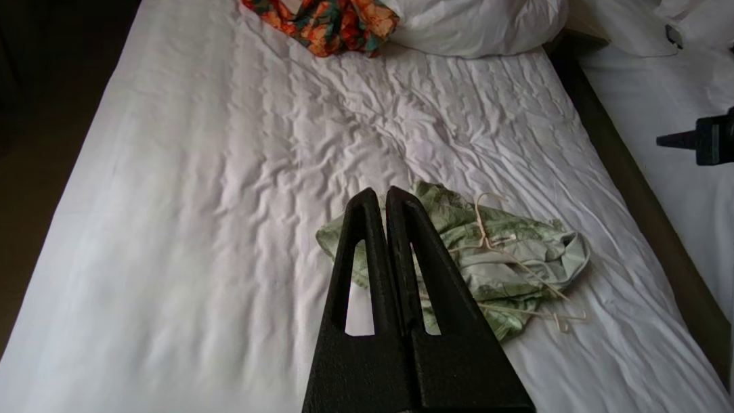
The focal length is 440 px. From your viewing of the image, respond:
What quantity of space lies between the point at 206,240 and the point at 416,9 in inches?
32.36

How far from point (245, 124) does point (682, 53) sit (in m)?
1.742

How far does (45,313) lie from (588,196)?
1.063 meters

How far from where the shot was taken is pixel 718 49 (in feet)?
5.837

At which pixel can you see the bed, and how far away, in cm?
(214, 210), 69.9 cm

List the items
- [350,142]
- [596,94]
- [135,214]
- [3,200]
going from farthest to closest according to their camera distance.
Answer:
[596,94]
[3,200]
[350,142]
[135,214]

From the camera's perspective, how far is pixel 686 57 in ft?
5.636

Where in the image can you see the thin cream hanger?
(481, 223)

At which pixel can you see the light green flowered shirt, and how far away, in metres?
(505, 281), 0.747 metres

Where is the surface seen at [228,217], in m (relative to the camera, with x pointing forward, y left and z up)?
(0.699, 0.228, -0.019)

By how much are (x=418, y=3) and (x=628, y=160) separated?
1.125 meters

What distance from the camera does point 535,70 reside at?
4.370 feet

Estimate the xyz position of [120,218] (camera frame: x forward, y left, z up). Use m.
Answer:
(0.633, 0.373, -0.018)

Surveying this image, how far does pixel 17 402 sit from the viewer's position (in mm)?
453

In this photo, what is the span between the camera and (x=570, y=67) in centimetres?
210.0

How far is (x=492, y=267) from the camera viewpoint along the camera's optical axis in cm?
76.2

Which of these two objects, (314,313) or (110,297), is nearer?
(110,297)

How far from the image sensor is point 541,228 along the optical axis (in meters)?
0.846

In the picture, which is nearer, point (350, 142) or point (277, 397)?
point (277, 397)

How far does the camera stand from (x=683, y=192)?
1518 millimetres
